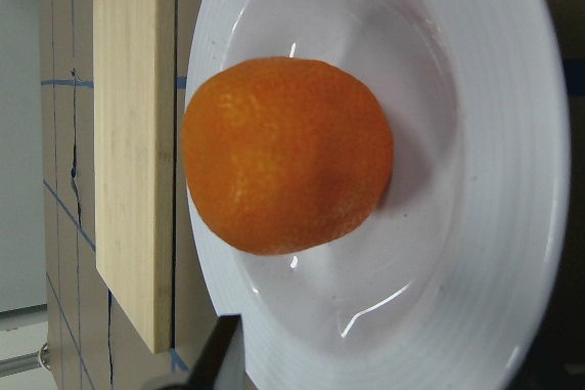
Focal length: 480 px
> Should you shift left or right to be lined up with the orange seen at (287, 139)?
Left
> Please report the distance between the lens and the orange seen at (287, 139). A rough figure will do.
6 inches
